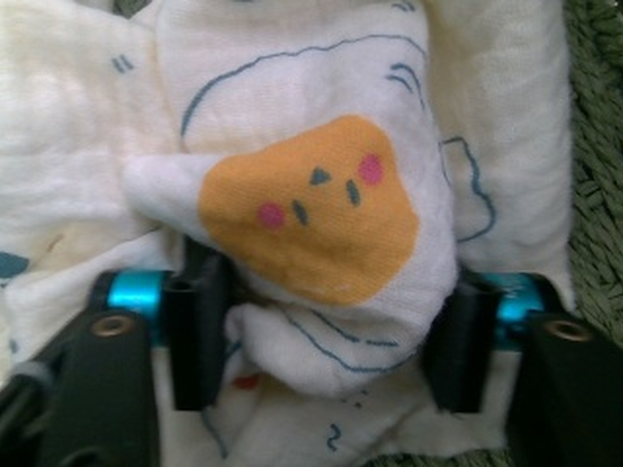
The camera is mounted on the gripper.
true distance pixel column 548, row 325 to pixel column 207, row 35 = 82 mm
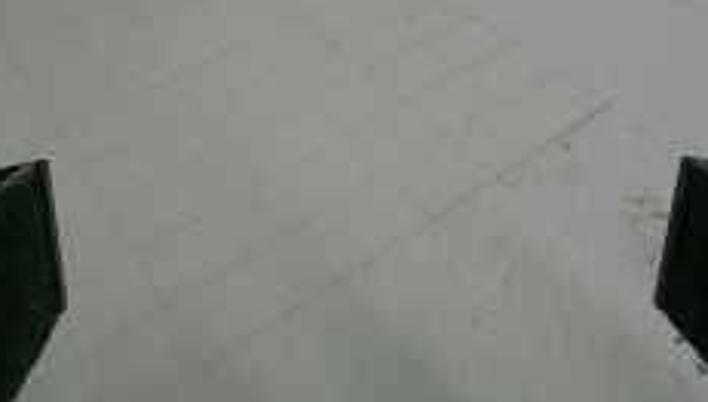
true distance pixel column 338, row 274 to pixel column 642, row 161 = 93 mm
